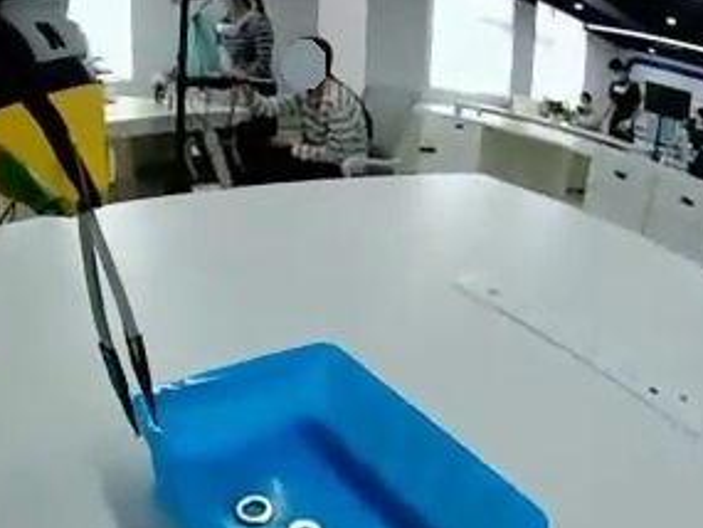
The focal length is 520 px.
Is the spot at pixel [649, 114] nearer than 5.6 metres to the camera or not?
yep
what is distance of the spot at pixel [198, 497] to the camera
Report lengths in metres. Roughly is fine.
0.2 metres
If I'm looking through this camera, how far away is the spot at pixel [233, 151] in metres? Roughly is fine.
2.5 metres
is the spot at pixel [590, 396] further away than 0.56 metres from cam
nope
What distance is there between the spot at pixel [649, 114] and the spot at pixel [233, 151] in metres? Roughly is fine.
3.9 metres
